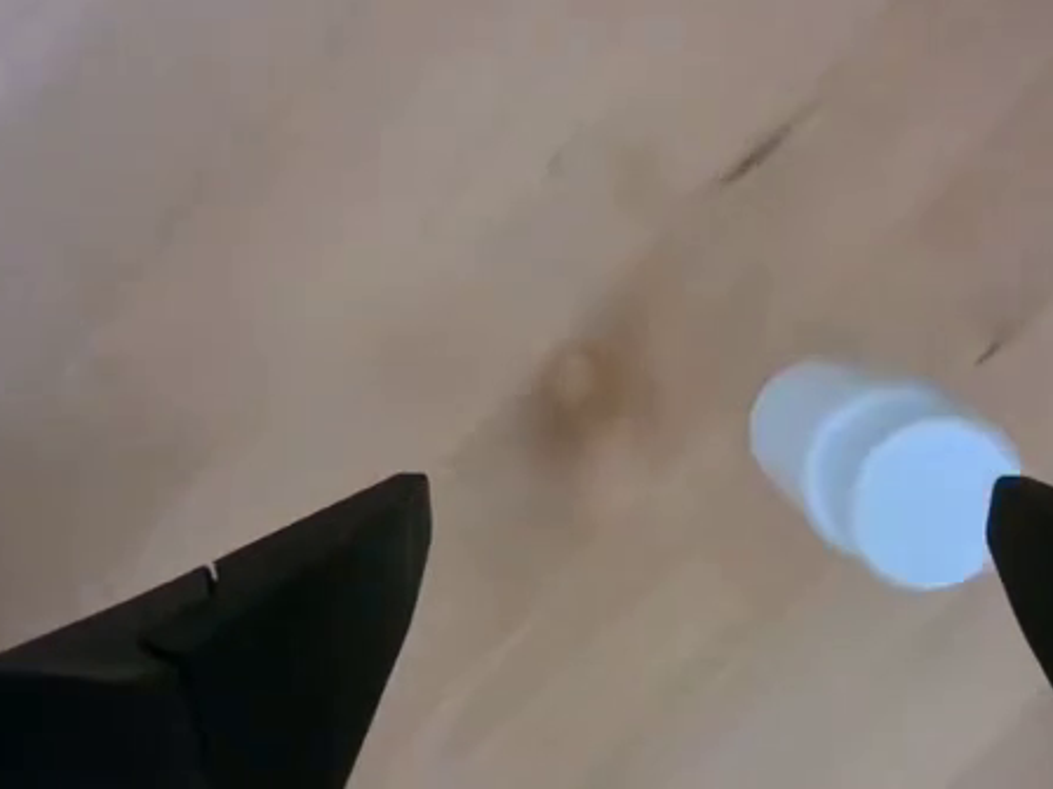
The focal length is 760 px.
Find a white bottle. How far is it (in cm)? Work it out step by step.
Location: (875, 452)
Edges: (832, 546), (929, 388)
Size in the image = √((929 − 832)² + (546 − 388)²) = 185 px
Real size ≈ 4.1 cm
Distance = focal length × real size / size in the image = 760 × 4.1 / 185 = 16.8 cm
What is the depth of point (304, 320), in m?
0.202
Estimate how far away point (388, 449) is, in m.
0.209
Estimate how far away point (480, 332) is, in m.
0.207
